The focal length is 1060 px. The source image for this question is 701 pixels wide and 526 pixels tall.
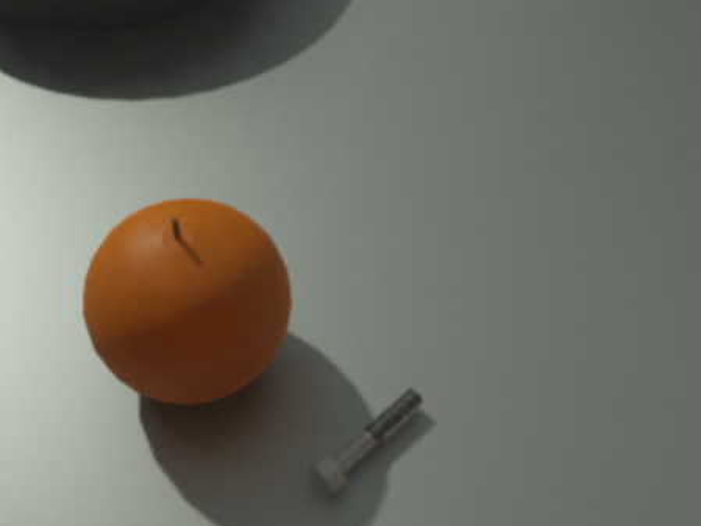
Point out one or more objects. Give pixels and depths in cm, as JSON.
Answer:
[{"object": "bolt", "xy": [361, 444], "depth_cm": 41.2}]

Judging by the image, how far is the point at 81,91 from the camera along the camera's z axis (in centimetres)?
55.6

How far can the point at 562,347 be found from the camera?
1.489ft

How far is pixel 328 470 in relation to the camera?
40.2 cm

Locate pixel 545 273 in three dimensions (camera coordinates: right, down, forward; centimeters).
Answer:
(8.8, 0.5, 47.9)

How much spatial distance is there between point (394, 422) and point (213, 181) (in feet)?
0.531

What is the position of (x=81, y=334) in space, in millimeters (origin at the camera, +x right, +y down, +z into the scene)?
(-115, 31, 456)

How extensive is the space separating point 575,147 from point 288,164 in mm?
144

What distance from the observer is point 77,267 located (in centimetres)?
48.0

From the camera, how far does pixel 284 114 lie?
21.48 inches

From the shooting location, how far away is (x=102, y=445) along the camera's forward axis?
422mm

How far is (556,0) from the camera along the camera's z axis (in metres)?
0.609

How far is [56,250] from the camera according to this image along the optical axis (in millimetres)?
486
